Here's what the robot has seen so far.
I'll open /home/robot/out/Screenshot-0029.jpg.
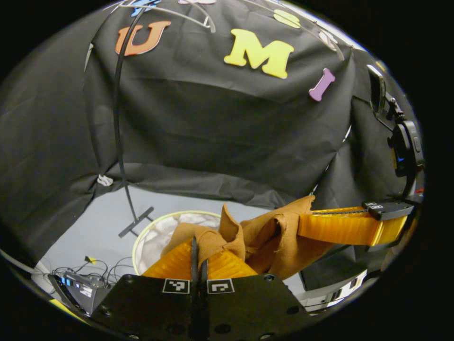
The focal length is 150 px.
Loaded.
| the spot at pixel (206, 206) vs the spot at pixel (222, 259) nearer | The spot at pixel (222, 259) |
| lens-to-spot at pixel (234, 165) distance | 0.94 m |
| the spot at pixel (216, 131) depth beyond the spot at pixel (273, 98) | 0.12 m |
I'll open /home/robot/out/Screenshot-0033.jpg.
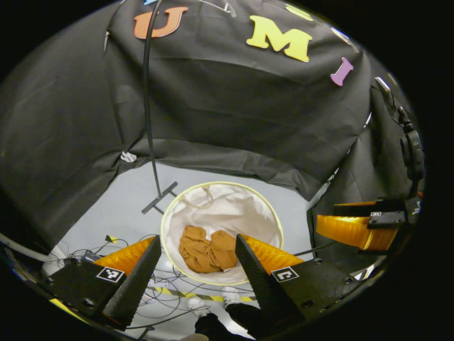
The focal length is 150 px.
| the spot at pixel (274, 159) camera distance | 1.03 m |
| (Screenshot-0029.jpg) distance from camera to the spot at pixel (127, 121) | 0.65 m |
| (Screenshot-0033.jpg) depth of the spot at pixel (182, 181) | 1.03 m |
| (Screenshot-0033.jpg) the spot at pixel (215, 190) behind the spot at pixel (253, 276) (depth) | 0.44 m |
